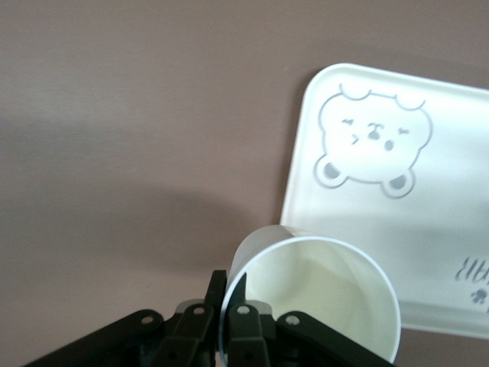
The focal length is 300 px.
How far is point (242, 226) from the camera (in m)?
0.268
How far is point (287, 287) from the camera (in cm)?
21.9
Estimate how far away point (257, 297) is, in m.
0.215
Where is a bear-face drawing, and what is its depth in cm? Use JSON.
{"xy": [376, 137], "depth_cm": 25.9}
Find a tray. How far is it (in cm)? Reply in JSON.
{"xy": [390, 175], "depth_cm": 26.4}
